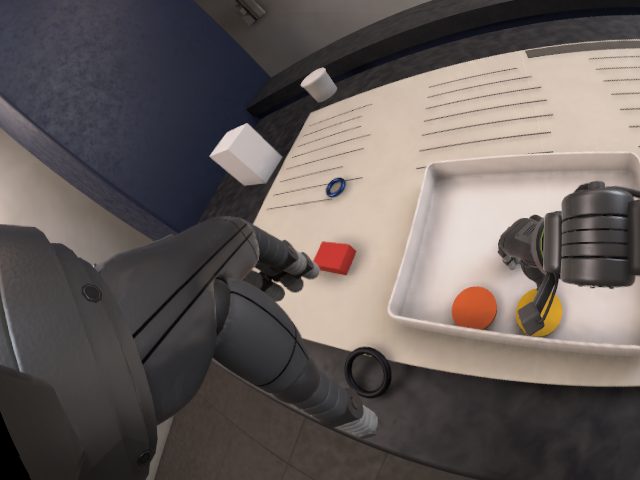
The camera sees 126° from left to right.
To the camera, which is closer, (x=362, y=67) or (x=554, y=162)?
(x=554, y=162)

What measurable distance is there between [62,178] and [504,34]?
2.58 meters

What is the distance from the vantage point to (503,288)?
35.6cm

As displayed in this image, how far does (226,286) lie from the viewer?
78 millimetres

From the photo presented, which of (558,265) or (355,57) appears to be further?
(355,57)

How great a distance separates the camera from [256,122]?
5.812ft

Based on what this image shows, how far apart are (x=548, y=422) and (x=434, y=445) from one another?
0.544ft

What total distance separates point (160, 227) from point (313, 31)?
198.7 centimetres

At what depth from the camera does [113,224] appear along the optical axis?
176.4 centimetres

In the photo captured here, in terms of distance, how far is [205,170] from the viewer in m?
1.51

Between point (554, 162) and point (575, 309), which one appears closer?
point (575, 309)

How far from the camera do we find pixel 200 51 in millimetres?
1428

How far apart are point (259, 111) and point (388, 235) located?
1.49 metres

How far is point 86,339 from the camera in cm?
2.9

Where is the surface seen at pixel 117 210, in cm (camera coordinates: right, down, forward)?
(-126.2, -18.4, 150.0)

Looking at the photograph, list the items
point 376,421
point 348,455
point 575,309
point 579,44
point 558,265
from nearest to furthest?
1. point 376,421
2. point 558,265
3. point 575,309
4. point 579,44
5. point 348,455

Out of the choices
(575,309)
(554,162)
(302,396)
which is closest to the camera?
(302,396)

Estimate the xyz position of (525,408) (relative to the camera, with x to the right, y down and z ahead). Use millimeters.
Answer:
(275, 225, 273)

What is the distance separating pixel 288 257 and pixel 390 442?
389 mm

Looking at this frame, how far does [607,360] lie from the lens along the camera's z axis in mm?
211

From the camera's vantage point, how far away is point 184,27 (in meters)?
1.32

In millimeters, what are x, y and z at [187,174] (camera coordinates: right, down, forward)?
(-714, -353, 1428)

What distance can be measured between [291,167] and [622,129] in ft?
3.01
